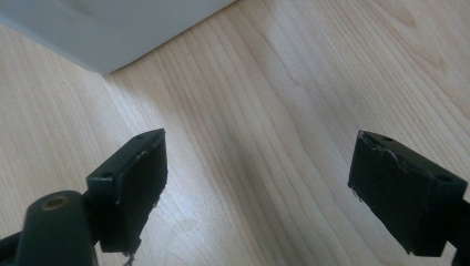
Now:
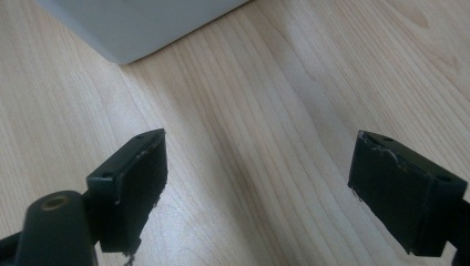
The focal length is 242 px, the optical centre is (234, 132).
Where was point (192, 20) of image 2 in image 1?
[171, 27]
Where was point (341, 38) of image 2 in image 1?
[326, 40]
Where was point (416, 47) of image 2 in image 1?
[402, 47]
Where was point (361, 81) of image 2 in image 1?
[345, 85]
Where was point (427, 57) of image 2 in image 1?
[413, 58]
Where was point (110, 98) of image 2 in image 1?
[93, 107]
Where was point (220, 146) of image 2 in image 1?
[203, 154]
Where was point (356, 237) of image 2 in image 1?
[337, 241]
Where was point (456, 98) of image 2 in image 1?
[441, 100]
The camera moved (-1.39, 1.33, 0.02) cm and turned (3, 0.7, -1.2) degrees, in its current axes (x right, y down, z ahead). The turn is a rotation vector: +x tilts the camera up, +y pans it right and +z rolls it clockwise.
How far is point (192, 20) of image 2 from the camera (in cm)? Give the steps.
Same point in image 1: (171, 27)
Lens distortion: small
With the camera's turn undone = (171, 27) rotated by (-3, -0.7, 1.2) degrees = (171, 40)
Disparity in x = 171 - 192 = -21 px
Pixels from centre = 171 - 234 = -63 px
Depth = (focal length * move right - pixels from centre * move ahead) / disparity = (242 * (-1.39) - (-63) * 0.02) / (-21) = (-336.38 - (-1.26)) / (-21) = -335.12 / (-21) = 16.0 cm
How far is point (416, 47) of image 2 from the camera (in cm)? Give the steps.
Same point in image 1: (402, 47)
Lens distortion: small
With the camera's turn undone = (402, 47) rotated by (-3, -0.7, 1.2) degrees = (397, 65)
Disparity in x = 397 - 416 = -19 px
Pixels from centre = 397 - 234 = 163 px
Depth = (focal length * move right - pixels from centre * move ahead) / disparity = (242 * (-1.39) - 163 * 0.02) / (-19) = (-336.38 - 3.26) / (-19) = -339.64 / (-19) = 17.9 cm
